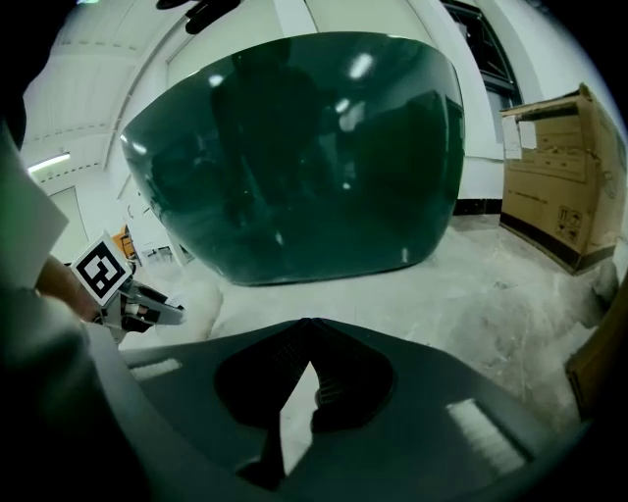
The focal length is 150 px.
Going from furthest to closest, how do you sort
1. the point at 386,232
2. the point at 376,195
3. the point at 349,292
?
the point at 349,292 > the point at 386,232 > the point at 376,195

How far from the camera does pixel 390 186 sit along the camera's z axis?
9.20 inches

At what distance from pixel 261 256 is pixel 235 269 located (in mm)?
103

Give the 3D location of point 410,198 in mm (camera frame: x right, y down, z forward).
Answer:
(183, -96, 245)

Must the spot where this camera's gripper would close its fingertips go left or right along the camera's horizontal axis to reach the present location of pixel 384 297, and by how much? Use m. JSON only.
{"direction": "right", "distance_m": 0.158}

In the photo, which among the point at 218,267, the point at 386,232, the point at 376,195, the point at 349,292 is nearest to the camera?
the point at 376,195

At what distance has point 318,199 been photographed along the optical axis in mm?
254

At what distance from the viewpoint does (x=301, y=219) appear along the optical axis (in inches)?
10.96

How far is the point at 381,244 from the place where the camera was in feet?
1.025

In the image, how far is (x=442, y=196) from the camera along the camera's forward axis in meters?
0.241

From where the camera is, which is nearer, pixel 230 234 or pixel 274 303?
pixel 230 234

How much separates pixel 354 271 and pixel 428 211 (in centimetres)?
21.8

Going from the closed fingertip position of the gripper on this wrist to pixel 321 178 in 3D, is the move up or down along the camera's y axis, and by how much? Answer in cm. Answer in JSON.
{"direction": "up", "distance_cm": 16.9}

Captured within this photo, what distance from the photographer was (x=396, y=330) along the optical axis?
0.711 ft

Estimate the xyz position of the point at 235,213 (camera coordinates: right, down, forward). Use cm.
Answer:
(-15.6, -7.2, 27.3)

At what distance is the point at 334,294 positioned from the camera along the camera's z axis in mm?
340

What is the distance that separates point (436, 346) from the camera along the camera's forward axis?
0.166m

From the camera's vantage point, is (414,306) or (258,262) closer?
(414,306)

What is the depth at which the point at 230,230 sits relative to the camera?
29.9 centimetres

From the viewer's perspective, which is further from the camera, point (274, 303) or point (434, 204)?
point (274, 303)

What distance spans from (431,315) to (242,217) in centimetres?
41.0

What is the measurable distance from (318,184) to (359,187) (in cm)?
7.1

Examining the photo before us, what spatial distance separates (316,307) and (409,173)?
0.322 meters

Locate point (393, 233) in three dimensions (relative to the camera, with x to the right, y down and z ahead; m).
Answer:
(0.171, -0.033, 0.294)

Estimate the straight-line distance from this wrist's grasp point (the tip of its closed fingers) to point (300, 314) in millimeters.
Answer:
217

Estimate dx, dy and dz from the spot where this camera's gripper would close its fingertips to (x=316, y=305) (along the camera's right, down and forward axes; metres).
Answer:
(0.012, 0.073, 0.213)

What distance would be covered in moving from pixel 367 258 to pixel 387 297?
99 millimetres
